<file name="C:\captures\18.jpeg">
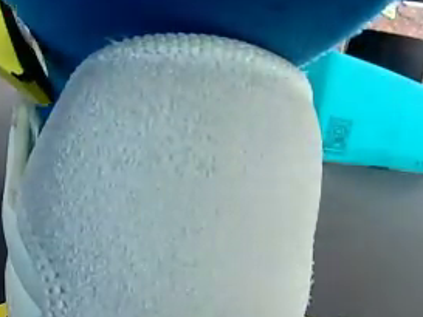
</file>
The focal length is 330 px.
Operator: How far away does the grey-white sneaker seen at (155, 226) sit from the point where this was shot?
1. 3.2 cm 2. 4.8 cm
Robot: 2. 4.8 cm
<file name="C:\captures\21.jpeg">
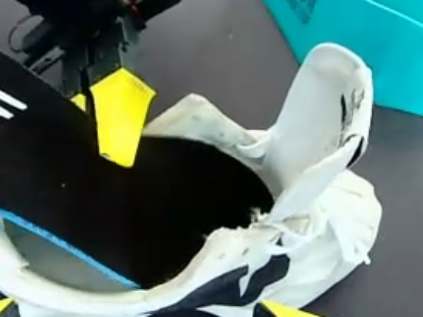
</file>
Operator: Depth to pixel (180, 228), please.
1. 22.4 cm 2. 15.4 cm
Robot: 2. 15.4 cm
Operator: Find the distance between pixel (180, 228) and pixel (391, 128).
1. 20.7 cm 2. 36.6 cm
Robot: 2. 36.6 cm
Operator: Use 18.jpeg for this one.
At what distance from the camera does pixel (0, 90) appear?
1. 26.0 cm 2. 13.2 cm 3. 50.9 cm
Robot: 3. 50.9 cm
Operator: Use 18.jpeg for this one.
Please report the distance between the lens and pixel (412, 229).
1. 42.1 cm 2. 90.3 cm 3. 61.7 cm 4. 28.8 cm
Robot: 4. 28.8 cm
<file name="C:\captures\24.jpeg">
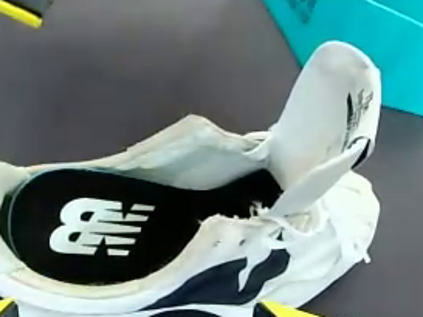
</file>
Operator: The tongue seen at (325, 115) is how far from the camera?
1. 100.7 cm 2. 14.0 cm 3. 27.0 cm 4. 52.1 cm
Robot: 2. 14.0 cm
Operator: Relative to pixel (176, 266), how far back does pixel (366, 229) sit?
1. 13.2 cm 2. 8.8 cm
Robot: 2. 8.8 cm
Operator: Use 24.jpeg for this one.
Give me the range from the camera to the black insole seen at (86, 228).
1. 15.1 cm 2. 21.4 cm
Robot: 1. 15.1 cm
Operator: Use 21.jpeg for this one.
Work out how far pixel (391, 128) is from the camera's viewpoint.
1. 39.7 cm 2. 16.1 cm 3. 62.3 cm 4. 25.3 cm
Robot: 1. 39.7 cm
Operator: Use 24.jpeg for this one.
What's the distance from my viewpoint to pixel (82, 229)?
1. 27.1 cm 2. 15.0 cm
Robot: 2. 15.0 cm
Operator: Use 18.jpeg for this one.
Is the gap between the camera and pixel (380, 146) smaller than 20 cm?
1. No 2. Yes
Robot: 1. No
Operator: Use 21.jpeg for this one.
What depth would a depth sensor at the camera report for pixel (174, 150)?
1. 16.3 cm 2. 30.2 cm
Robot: 1. 16.3 cm
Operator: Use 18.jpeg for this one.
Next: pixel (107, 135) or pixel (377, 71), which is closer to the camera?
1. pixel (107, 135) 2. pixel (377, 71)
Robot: 1. pixel (107, 135)
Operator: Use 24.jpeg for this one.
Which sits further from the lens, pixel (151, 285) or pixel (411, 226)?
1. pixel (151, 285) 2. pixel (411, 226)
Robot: 2. pixel (411, 226)
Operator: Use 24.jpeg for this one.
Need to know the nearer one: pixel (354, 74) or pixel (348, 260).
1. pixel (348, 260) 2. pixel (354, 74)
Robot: 2. pixel (354, 74)
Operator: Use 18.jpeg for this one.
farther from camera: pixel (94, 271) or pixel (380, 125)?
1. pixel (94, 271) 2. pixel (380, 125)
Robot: 2. pixel (380, 125)
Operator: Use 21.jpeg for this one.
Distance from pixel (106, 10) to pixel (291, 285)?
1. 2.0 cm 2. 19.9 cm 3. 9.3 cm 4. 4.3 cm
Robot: 2. 19.9 cm
